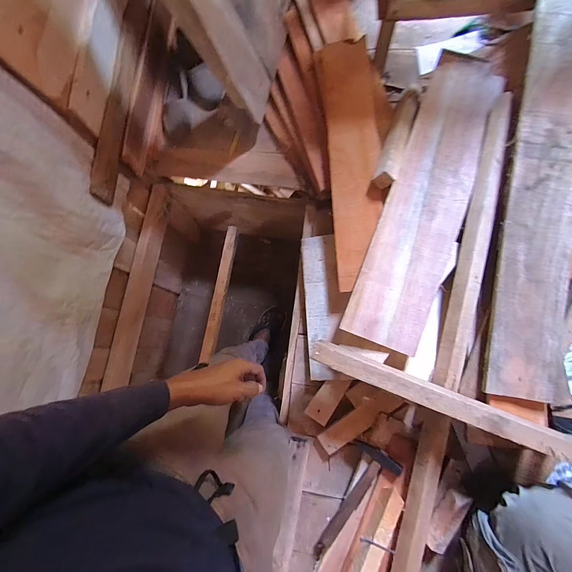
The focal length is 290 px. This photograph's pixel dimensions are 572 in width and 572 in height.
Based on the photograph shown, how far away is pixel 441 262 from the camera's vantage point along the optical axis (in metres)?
0.669

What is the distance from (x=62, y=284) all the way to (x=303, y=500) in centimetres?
80.8

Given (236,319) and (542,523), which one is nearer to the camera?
(542,523)

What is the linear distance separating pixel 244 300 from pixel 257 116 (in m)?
0.729

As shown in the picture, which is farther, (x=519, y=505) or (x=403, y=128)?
(x=403, y=128)

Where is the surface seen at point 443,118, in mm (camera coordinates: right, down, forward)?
(388, -411, 715)

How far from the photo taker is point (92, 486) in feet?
1.000

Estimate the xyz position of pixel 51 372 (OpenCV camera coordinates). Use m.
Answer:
(-0.560, 0.206, 0.701)

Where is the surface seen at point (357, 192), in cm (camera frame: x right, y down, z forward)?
(18.2, -23.6, 73.7)

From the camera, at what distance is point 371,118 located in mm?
736

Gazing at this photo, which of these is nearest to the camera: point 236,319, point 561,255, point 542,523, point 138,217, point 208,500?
point 208,500

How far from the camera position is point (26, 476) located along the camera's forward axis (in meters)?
0.242

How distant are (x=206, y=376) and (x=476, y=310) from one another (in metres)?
0.627

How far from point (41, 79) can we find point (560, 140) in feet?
3.428

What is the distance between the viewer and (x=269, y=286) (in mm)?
1262

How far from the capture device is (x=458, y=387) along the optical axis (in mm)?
654

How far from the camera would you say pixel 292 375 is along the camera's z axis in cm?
81.6

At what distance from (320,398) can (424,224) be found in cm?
50.8

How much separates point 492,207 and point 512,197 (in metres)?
0.041

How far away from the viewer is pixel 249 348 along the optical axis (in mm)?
1051

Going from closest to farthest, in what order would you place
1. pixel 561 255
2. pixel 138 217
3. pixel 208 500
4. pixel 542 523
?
pixel 208 500
pixel 542 523
pixel 561 255
pixel 138 217

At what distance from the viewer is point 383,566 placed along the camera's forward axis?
667mm

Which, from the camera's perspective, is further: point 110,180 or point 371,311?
point 110,180
